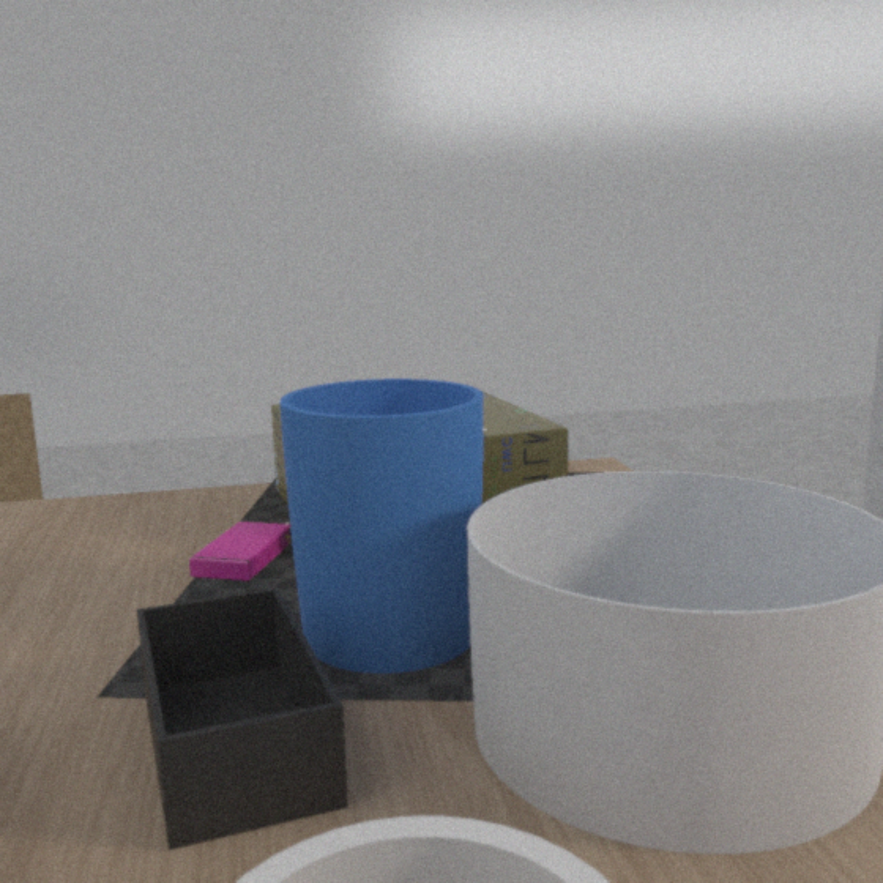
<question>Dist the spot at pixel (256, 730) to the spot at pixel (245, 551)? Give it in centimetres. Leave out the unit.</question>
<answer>19.5</answer>
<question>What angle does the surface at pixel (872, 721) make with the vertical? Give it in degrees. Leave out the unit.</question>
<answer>2</answer>
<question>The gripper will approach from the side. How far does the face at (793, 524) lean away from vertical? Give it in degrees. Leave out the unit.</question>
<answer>1</answer>
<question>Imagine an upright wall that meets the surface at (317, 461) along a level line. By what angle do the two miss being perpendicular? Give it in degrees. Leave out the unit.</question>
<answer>88</answer>
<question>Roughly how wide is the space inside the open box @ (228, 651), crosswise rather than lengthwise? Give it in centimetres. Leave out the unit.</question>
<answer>4.4</answer>
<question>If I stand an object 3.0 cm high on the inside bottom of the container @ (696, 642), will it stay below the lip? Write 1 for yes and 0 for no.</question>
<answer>1</answer>
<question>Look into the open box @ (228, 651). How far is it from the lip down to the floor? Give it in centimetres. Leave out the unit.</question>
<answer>2.9</answer>
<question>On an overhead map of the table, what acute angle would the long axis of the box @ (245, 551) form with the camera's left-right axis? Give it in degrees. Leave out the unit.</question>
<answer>77</answer>
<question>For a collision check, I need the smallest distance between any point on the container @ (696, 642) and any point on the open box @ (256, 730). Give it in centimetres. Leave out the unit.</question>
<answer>4.3</answer>
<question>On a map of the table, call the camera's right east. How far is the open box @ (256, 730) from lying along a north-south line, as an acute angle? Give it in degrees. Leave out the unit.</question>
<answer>20</answer>
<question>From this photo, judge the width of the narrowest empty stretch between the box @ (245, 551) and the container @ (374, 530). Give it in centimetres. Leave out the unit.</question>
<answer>5.2</answer>
